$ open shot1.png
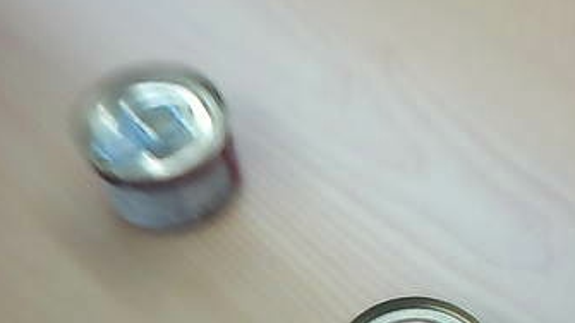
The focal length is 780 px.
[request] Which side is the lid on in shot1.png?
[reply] left
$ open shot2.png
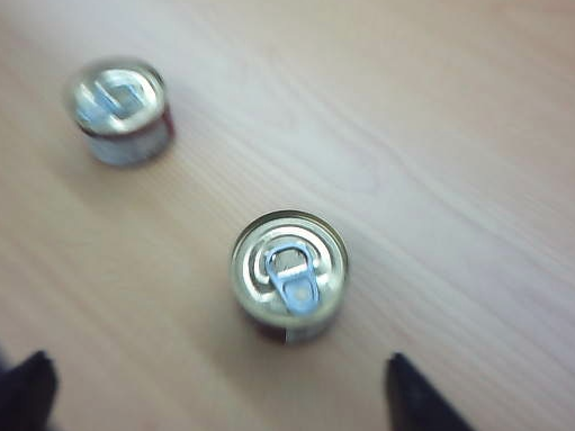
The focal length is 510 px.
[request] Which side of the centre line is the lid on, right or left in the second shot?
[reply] left
